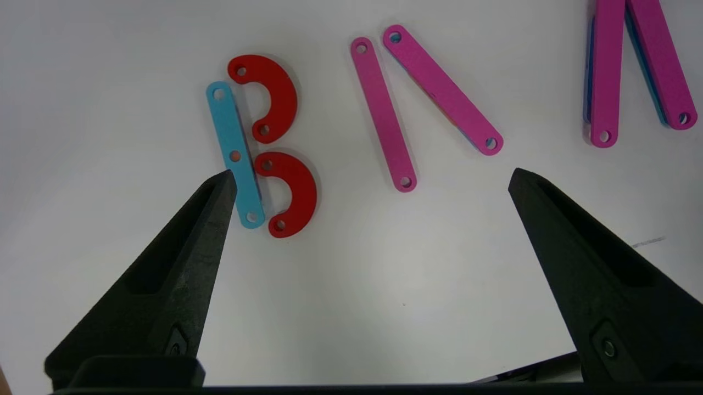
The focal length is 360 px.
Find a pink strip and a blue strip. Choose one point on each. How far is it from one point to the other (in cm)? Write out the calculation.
Pink strip: at (423, 69), depth ≈ 27.9 cm
Blue strip: at (221, 97), depth ≈ 28.4 cm
Difference across the image ≈ 16.3 cm
Depth difference = 28.4 - 27.9 = 0.5 cm
Total distance = √(difference across the image² + depth difference²) = √(16.3² + 0.5²) = 16.3 cm
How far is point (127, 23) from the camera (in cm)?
29.0
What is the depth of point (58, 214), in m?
0.301
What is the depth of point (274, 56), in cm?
28.8
